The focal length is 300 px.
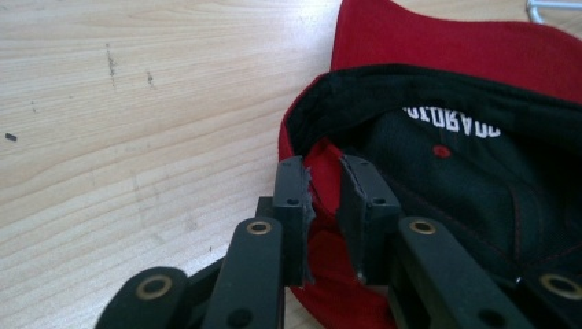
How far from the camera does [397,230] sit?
0.07 metres

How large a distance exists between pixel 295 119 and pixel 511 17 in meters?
0.27

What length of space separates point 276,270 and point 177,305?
0.02 m

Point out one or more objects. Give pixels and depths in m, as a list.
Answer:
- cap [481,47]: 0.223 m

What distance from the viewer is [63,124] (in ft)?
0.54

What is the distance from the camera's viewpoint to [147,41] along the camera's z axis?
202 millimetres

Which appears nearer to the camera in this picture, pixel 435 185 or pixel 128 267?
pixel 128 267

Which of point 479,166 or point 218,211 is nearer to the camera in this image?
point 218,211

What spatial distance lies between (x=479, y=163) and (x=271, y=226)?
0.525 feet

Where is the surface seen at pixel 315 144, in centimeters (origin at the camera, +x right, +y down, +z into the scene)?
(1.3, -1.1, 16.0)

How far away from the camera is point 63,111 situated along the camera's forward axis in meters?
0.17

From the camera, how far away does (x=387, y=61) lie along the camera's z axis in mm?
197

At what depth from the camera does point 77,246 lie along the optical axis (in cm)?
13.6

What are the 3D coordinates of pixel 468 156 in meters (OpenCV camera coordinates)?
(0.107, -0.005, 0.179)

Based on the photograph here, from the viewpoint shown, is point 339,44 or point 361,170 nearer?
point 361,170

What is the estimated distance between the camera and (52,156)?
0.15 m

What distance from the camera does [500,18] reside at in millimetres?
273

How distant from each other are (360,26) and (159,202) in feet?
0.53
